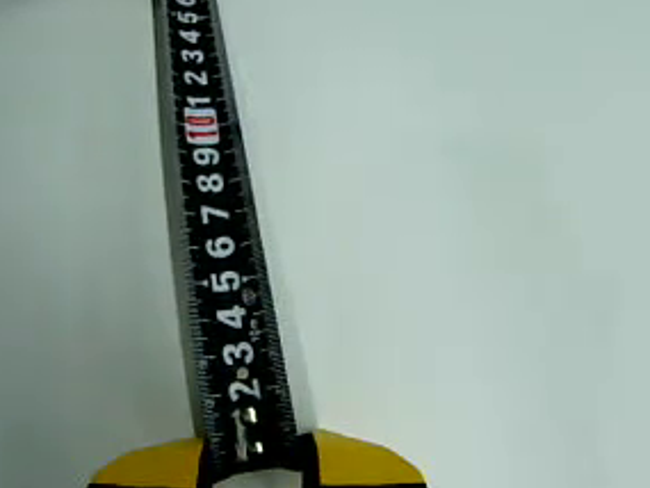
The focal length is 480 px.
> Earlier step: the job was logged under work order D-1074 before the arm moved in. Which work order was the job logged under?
D-1074
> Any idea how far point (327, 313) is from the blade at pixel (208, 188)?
Estimated: 5.0 cm.
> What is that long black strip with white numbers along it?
It is the blade of a tape measure.
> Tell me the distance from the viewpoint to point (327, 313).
The depth is 14.1 cm.
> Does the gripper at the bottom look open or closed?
It looks closed, with its yellow fingers around the near end of the strip.
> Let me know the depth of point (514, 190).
I'd say 15.8 cm.
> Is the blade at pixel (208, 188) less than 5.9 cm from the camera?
No
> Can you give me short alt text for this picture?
Black measuring tape stretched over a pale surface
